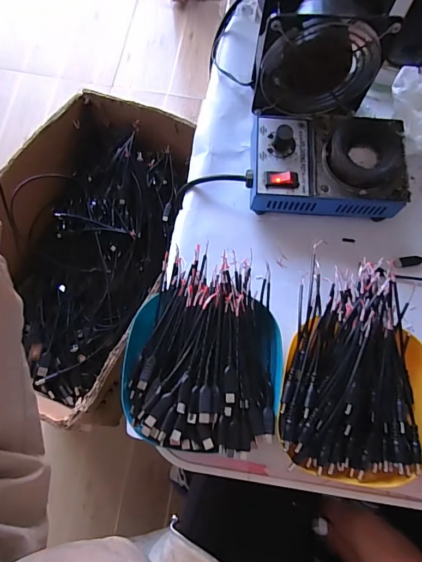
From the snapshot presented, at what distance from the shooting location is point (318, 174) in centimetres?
38.9

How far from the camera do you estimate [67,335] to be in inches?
23.48

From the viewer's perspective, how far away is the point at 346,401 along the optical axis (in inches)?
12.71

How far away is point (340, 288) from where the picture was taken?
0.356 m

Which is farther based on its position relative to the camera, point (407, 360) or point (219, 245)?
point (219, 245)

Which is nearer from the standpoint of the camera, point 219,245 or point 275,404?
point 275,404

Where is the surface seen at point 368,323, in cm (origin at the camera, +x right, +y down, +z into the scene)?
(13.5, 3.7, 33.5)

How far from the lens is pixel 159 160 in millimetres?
644

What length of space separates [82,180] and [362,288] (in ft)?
1.612

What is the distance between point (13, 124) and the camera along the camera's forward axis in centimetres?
105.6

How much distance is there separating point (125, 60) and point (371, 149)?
3.058 ft

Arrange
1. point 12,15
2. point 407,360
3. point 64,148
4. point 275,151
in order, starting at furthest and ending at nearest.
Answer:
point 12,15 > point 64,148 > point 275,151 > point 407,360

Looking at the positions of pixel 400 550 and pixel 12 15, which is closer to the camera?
pixel 400 550

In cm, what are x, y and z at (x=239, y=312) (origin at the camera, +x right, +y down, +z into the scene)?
(2.5, 2.8, 34.8)

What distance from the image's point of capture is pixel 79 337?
1.953 ft

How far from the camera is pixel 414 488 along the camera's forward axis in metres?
0.350

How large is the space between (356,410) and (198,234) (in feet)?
0.733

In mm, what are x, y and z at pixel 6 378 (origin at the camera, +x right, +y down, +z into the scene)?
(-144, 69, 276)

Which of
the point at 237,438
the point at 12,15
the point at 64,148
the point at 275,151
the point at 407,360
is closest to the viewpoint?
the point at 237,438

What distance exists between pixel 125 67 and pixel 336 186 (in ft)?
3.017

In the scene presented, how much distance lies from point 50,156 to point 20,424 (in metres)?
0.460

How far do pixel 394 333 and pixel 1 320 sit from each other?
319 mm

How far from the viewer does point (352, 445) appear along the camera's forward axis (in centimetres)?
32.2
